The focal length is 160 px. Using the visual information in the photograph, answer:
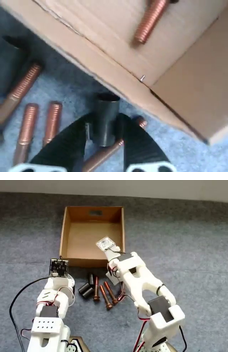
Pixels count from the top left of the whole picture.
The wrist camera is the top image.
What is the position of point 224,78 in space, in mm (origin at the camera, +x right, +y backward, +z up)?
(54, -77, 2)

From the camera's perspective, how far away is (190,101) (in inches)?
3.32

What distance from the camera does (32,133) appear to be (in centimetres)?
12.7

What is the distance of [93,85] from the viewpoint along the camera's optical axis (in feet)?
0.403

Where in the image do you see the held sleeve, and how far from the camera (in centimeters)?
(106, 107), 10.5 centimeters

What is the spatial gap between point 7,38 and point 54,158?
85mm

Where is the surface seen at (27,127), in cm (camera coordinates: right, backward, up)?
(-6.3, -12.2, -3.3)

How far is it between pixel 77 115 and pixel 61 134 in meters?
0.033

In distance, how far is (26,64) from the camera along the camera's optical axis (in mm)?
118

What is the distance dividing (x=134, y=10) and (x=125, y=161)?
9.2cm

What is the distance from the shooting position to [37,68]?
113 mm

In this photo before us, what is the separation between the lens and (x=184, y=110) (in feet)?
0.275

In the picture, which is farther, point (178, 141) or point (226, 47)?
point (178, 141)

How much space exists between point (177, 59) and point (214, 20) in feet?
0.118

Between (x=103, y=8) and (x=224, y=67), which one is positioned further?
(x=103, y=8)

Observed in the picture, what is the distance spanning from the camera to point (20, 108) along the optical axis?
0.126 m

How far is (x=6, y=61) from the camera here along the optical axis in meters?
0.101

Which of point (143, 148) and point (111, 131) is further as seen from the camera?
point (111, 131)
